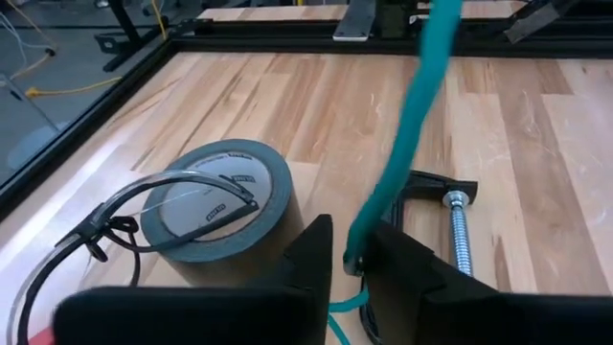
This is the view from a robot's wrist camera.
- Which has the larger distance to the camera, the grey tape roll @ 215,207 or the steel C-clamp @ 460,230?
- The steel C-clamp is further away.
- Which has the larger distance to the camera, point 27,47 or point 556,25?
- Point 27,47 is further away.
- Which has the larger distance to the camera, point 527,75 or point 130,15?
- Point 130,15 is further away.
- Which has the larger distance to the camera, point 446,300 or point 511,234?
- Point 511,234 is further away.
